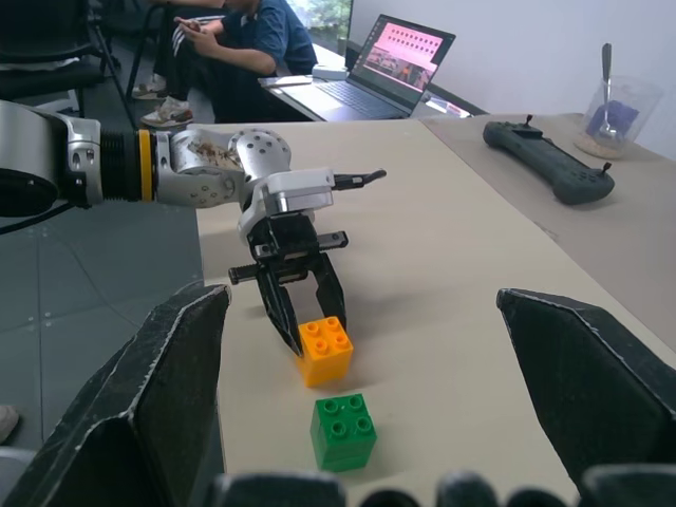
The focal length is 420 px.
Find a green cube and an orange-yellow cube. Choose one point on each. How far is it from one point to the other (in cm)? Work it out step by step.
Green cube: at (342, 431), depth ≈ 23.5 cm
Orange-yellow cube: at (323, 351), depth ≈ 28.1 cm
Gap across the image ≈ 3.7 cm
Depth gap = 28.1 − 23.5 = 4.6 cm
Total distance = √(gap across the image² + depth gap²) = √(3.7² + 4.6²) = 5.9 cm
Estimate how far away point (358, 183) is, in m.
0.341
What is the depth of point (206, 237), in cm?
42.1
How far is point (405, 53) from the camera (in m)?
1.171
